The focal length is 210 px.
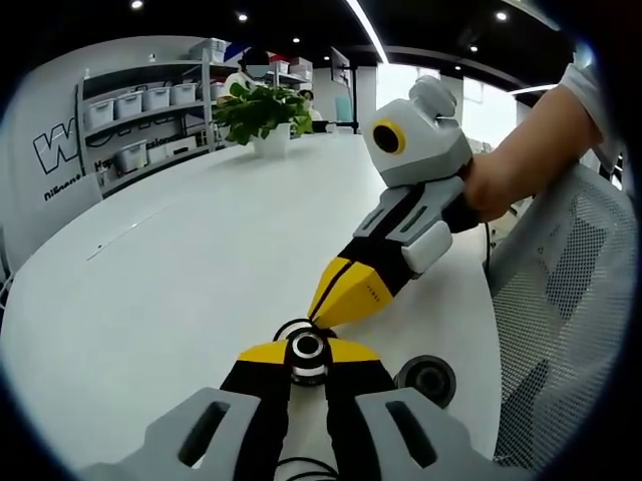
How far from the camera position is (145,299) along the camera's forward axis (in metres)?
0.167

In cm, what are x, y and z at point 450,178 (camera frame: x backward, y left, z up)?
(-11.9, -9.1, 4.5)

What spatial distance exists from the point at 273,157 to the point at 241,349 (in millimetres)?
697

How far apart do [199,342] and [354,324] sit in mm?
125

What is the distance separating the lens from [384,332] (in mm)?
148

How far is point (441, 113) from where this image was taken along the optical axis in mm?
110

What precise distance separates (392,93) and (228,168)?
4.976 m

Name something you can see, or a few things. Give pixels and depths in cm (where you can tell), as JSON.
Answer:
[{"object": "small metal wheel", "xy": [308, 349], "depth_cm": 12.3}, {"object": "black rubber ring", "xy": [293, 327]}]

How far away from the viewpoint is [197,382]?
109mm

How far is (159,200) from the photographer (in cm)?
42.1

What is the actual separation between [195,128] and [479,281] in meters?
3.095

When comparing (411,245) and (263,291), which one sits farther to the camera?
(263,291)

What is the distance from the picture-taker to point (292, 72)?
3.055m

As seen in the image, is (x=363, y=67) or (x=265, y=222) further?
(x=363, y=67)

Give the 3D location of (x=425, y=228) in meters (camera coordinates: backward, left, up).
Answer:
(-0.107, -0.061, 0.009)

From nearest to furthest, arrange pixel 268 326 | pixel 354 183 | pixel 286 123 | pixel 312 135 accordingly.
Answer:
pixel 268 326, pixel 354 183, pixel 286 123, pixel 312 135

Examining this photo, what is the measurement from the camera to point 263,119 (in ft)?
2.030

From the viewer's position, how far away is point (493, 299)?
0.620 ft
